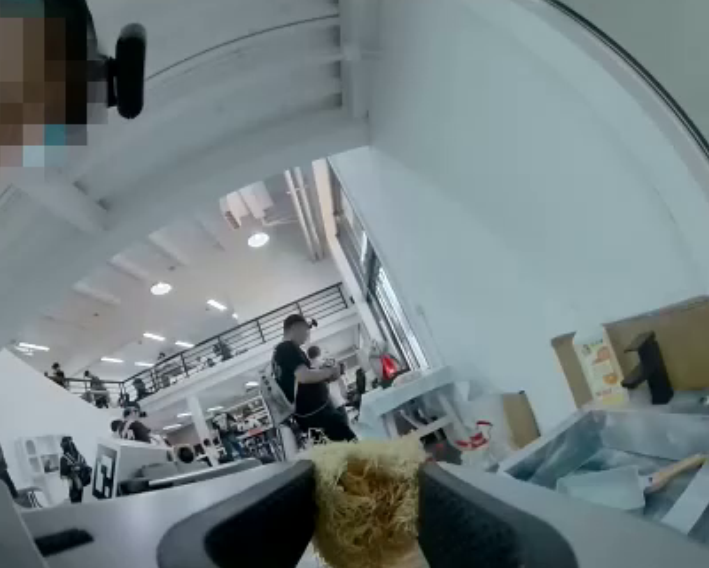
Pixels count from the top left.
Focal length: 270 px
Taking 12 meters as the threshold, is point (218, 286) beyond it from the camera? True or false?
false
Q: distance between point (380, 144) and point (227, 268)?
4.63 meters
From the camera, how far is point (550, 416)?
0.94 meters
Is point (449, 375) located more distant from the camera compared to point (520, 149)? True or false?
true
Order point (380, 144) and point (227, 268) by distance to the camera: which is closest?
point (380, 144)
